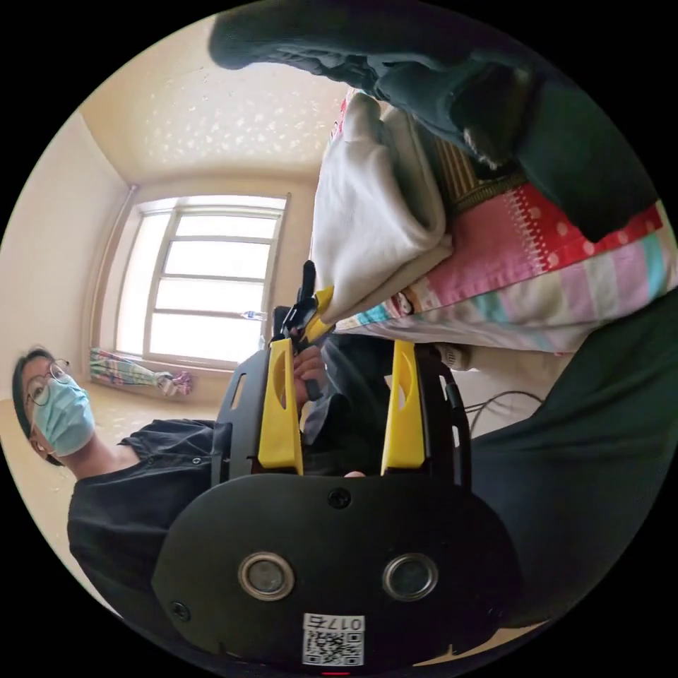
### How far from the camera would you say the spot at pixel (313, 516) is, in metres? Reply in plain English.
The range from the camera to the spot at pixel (313, 516) is 0.039 metres.

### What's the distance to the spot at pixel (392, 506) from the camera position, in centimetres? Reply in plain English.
Looking through the camera, the spot at pixel (392, 506) is about 4.1 centimetres away.

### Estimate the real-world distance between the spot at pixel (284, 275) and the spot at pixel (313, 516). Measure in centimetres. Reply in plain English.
The spot at pixel (284, 275) and the spot at pixel (313, 516) are 220.6 centimetres apart.

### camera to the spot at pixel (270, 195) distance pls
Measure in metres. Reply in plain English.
The distance between the lens and the spot at pixel (270, 195) is 1.907 metres.

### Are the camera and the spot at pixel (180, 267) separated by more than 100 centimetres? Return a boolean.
True

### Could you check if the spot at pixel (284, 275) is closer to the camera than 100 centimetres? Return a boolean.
False

